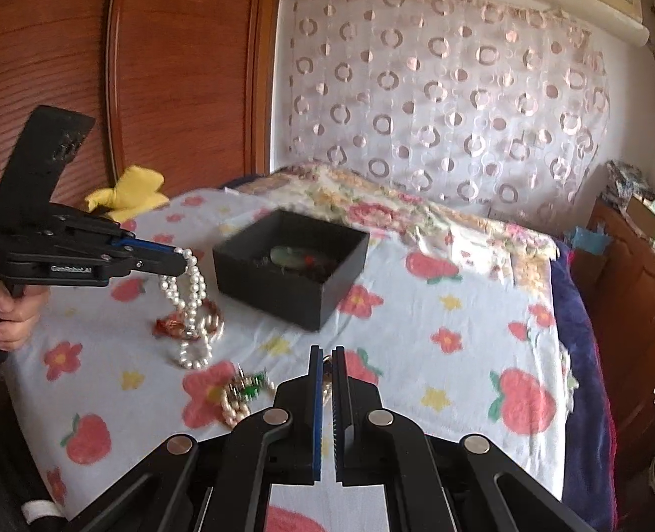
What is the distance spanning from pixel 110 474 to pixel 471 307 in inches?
15.71

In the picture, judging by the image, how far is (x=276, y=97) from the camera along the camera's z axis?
2.144 metres

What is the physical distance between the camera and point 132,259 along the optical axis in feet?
0.576

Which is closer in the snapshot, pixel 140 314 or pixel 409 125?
pixel 140 314

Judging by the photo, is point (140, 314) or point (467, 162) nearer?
point (140, 314)

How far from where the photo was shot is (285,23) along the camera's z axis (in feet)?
5.871

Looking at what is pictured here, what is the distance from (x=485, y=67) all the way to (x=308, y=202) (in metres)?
1.485

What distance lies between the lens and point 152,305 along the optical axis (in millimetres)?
299

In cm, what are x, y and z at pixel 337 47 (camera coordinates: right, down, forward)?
(7.2, -154.6, 177.2)

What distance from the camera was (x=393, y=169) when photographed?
208.1 centimetres

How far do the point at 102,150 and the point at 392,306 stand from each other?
977 millimetres

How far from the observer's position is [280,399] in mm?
87

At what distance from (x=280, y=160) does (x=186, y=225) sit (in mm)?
2113

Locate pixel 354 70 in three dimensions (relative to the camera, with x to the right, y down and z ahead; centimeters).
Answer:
(18.5, -136.3, 182.5)

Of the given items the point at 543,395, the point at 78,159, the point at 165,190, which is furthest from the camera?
the point at 165,190

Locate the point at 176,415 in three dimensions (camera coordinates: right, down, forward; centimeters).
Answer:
(-11.8, 11.6, 19.8)

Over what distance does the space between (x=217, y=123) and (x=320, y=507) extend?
133.5cm

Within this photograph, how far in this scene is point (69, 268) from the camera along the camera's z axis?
127 mm

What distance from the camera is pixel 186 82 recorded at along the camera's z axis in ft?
2.972

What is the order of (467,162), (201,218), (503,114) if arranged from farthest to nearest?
1. (467,162)
2. (503,114)
3. (201,218)

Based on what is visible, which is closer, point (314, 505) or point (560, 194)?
point (314, 505)

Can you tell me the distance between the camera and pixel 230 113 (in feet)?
3.908

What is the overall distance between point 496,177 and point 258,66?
159.5 centimetres
